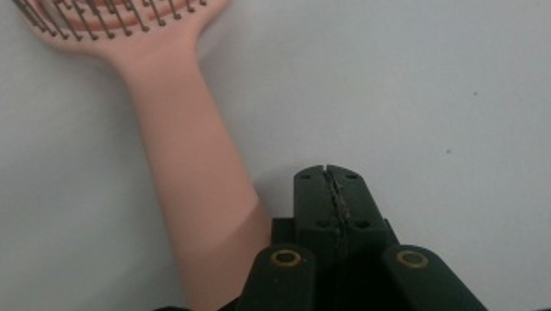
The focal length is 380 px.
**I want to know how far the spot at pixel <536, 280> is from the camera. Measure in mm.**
approximately 119 millimetres

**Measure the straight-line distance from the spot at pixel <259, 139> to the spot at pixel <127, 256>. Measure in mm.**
approximately 55 millimetres

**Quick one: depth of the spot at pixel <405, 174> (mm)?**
approximately 128 millimetres

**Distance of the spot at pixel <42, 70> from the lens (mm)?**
approximately 132 millimetres

